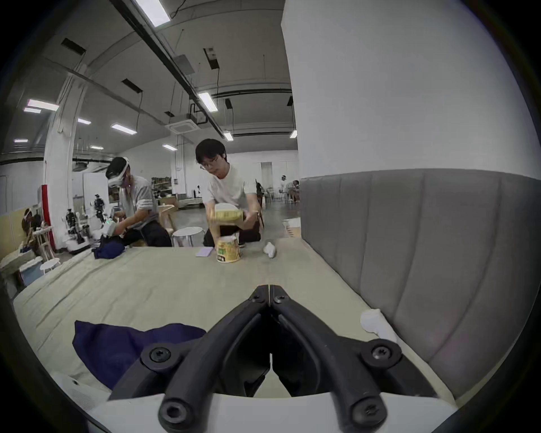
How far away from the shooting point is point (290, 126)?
9183 millimetres

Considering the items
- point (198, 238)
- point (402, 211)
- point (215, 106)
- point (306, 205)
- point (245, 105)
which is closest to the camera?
point (402, 211)

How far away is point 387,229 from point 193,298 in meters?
0.604

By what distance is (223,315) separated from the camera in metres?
0.395

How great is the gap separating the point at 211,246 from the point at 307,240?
603 millimetres

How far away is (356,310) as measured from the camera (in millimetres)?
365

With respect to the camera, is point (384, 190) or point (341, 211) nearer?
point (384, 190)

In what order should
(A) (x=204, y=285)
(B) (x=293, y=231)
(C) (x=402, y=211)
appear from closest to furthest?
(C) (x=402, y=211) → (A) (x=204, y=285) → (B) (x=293, y=231)

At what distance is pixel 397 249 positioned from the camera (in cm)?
27.9

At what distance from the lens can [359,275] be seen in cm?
41.9

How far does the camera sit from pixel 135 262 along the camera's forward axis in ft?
2.271

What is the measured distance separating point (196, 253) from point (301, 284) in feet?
2.089

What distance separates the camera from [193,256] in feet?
2.645

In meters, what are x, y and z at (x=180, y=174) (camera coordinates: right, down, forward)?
(-5.509, -2.625, 8.642)

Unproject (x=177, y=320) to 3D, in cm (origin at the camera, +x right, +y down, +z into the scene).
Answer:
(-26.9, 30.0, 34.8)

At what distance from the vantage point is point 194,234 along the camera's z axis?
1.368 m

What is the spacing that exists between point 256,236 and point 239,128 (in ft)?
32.354

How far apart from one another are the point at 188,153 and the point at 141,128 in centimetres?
354.0

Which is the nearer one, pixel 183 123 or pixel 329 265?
pixel 329 265

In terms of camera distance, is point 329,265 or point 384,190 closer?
point 384,190

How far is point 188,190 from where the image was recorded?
8.887m

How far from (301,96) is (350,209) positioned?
1143 mm

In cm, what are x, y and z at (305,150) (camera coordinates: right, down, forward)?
(28.1, -53.6, 120.4)
